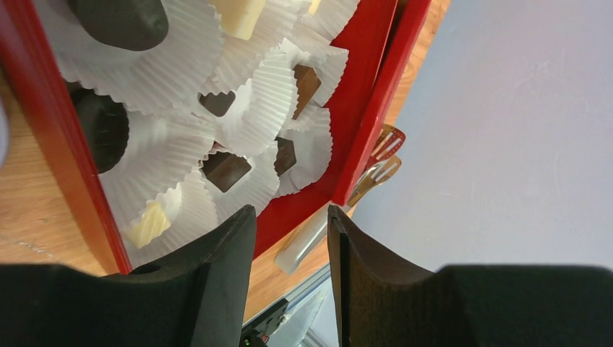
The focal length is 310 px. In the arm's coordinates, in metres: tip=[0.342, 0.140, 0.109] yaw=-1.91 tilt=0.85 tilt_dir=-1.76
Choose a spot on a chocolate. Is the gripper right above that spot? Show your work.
Chocolate: pixel (307, 79)
Spot straight below the gripper: (209, 154)
Gap right in the image ≈ 0.086 m
Gap up in the image ≈ 0.014 m
Image right, in the arm's axes = (cos(yaw), sin(yaw)) = (cos(-1.91), sin(-1.91)) = (-0.333, -0.943)
Image up, in the arm's axes = (-sin(yaw), cos(yaw)) = (0.943, -0.333)
Move = gap right × image right + gap up × image up = 0.086 × (-0.333, -0.943) + 0.014 × (0.943, -0.333) = (-0.015, -0.086) m
Target = tip + move = (0.342, 0.140) + (-0.015, -0.086) = (0.327, 0.054) m
Length of the move = √((-0.015)² + (-0.086)²) = 0.087 m
Lined up (within 0.02 m)? 0.087 ≥ 0.02, so no
